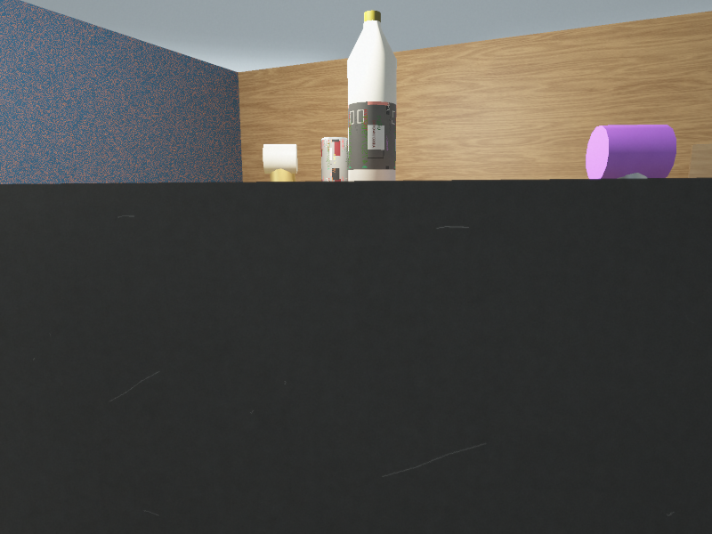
The surface at (x=381, y=270) from the bottle at (x=372, y=105), distance? Roughly is fine. Reply in plain English. -> roughly 65 cm
The can at (x=334, y=158) from the surface at (x=212, y=225), distance? Roughly is fine. Reply in plain English. -> roughly 84 cm
The surface at (x=354, y=342) from the surface at (x=440, y=227), distance? Roughly is fine. Reply in plain English. -> roughly 8 cm
The surface at (x=497, y=272) from the surface at (x=602, y=136), distance? Roughly is fine. Reply in plain English. -> roughly 74 cm
what is distance of the can at (x=334, y=158) to the camera
Roughly is fine. Reply in plain English. -> 109 cm or so.
